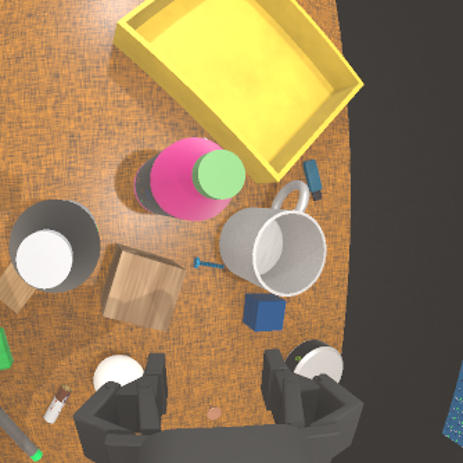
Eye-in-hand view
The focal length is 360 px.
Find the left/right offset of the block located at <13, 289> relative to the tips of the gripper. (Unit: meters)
0.189 meters left

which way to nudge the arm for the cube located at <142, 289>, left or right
left

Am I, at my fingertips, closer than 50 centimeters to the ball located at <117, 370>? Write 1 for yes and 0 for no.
1

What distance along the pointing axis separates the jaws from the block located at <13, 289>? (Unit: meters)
about 0.153 meters

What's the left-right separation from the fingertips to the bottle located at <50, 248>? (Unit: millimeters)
84 millimeters left

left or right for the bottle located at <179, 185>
left

